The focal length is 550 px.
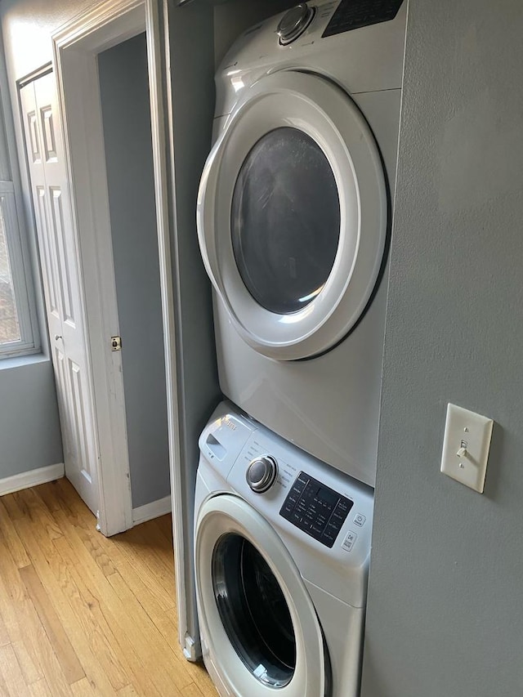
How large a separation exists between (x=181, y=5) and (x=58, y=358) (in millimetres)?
1711

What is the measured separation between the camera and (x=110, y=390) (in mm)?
2240

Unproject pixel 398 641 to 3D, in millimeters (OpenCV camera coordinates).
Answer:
(244, 522, 974)

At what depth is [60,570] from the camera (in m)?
2.21

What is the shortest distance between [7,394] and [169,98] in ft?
5.89

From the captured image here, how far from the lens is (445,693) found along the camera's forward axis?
35.6 inches

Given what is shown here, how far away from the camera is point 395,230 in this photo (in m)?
0.83

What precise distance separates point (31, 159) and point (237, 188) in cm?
156

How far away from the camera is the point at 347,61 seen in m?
0.94

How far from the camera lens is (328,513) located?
3.62 feet

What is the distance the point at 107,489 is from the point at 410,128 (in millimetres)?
2021

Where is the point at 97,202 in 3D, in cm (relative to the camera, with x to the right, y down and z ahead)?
(-61, -55, 204)

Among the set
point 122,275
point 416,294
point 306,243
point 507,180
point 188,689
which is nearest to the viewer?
point 507,180

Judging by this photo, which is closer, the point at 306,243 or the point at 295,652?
the point at 306,243

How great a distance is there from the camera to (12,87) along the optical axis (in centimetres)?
236

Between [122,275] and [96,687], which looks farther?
[122,275]

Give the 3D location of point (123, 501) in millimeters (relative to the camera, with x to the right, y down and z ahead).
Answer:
(-609, 676, 2414)

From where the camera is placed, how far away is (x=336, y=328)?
40.1 inches

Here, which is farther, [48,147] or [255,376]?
[48,147]

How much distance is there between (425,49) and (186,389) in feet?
3.35

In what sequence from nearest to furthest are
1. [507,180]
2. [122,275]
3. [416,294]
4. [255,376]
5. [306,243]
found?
[507,180] < [416,294] < [306,243] < [255,376] < [122,275]

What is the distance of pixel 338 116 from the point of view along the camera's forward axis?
94 centimetres

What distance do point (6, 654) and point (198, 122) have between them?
180 centimetres
